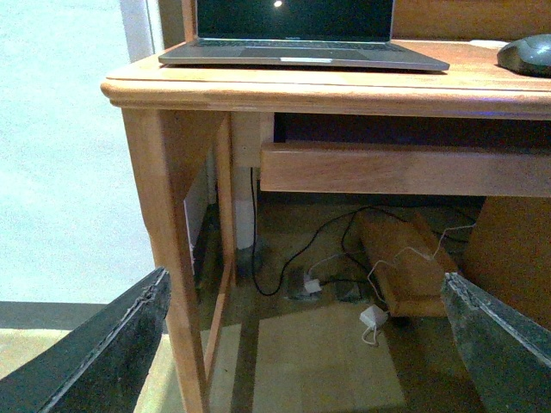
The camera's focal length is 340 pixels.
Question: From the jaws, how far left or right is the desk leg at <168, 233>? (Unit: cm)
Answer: From here, 13.1 cm left.

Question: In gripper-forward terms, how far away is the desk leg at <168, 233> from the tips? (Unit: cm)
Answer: The desk leg at <168, 233>: 25.1 cm.

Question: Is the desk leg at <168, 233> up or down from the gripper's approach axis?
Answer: Shift down.

